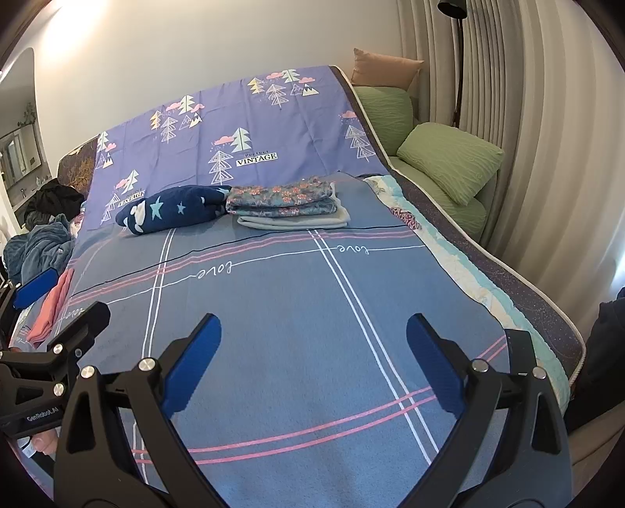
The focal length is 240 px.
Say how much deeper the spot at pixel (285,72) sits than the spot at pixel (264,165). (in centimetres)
approximately 18.3 cm
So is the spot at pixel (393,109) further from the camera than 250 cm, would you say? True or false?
false
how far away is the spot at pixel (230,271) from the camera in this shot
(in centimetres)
approximately 37.5 cm
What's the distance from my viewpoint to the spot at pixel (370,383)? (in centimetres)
approximately 22.9 cm
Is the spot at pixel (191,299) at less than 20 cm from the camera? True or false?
false
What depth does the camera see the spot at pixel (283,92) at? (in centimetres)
approximately 103.4 cm
